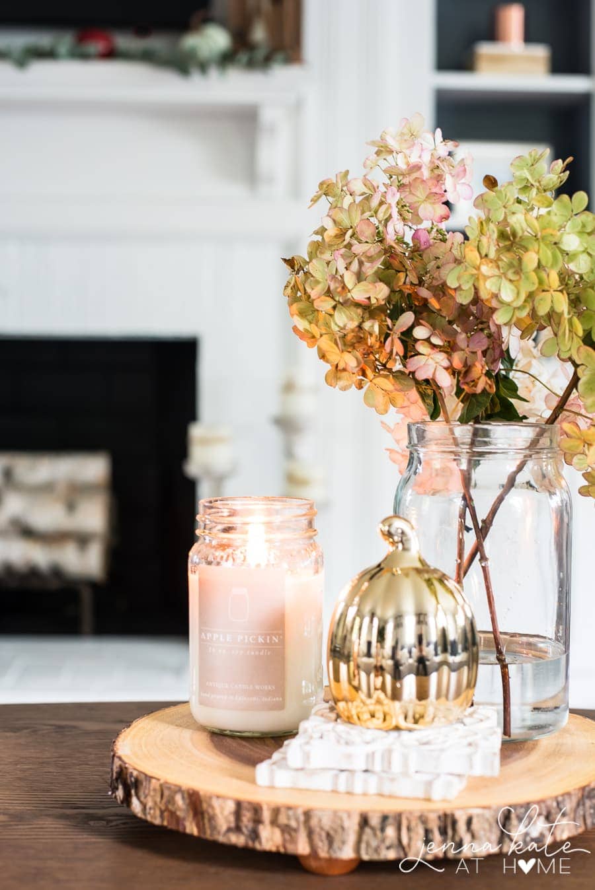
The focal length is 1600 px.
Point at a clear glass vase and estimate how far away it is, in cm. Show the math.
Position in the image: (512, 554)
Edges: (467, 424), (547, 733)
Size in pixels = √((547 - 467)² + (733 - 424)²) = 319 px
Physical size ≈ 18.2 cm
Distance = focal length · physical size / size in pixels = 1600 · 18.2 / 319 = 91.3 cm
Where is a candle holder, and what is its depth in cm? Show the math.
Position in the image: (256, 615)
Edges: (252, 734), (258, 498)
Size in pixels = √((258 - 252)² + (734 - 498)²) = 236 px
Physical size ≈ 13.2 cm
Distance = focal length · physical size / size in pixels = 1600 · 13.2 / 236 = 89.5 cm
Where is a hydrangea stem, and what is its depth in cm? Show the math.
Position in the image: (486, 578)
Edges: (433, 383), (508, 735)
Size in pixels = √((508 - 433)² + (735 - 383)²) = 360 px
Physical size ≈ 20.3 cm
Distance = focal length · physical size / size in pixels = 1600 · 20.3 / 360 = 90.2 cm
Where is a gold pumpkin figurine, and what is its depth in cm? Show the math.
Position in the image: (402, 641)
Edges: (400, 518), (402, 728)
Size in pixels = √((402 - 400)² + (728 - 518)²) = 210 px
Physical size ≈ 10.9 cm
Distance = focal length · physical size / size in pixels = 1600 · 10.9 / 210 = 83.0 cm
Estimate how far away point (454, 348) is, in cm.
88.4
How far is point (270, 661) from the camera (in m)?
0.89
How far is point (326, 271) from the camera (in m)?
0.87
